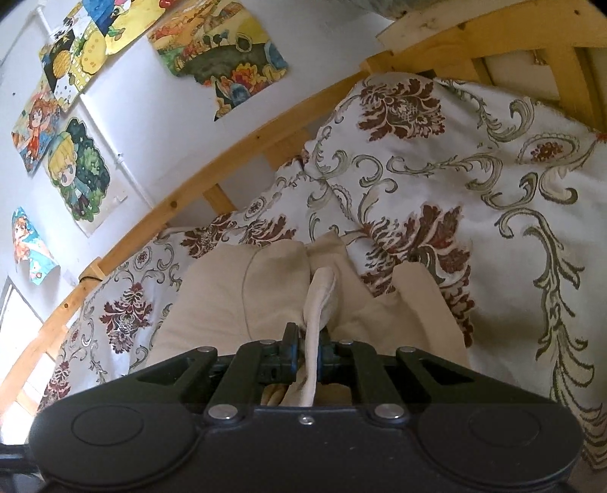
What distance separates the wall posters near x=224, y=72 from the camera? No need to be exact. -> 60 centimeters
Please determine whether pixel x=142, y=125 is closer to the camera than pixel x=334, y=135. Return a boolean. -> false
how far behind pixel x=458, y=121, depth-wise, is pixel x=174, y=117? No need to be exact. -> 31 centimeters
Distance of pixel x=247, y=146 from the lens? No need to be exact. -> 64 centimeters
camera to pixel x=367, y=47 distance pls
No need to be exact. -> 58 centimeters
Compute the depth of pixel x=80, y=329 in camera coordinates. No need to be exact. -> 53 centimeters
